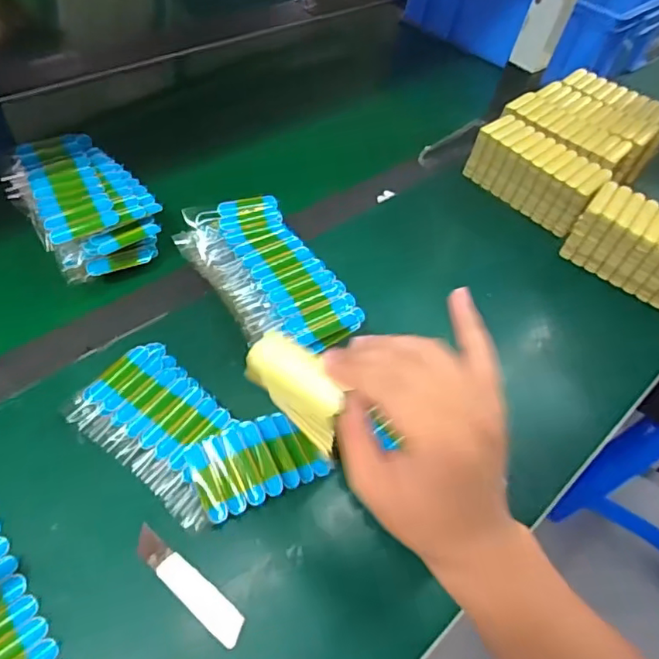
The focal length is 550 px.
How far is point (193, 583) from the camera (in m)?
0.38
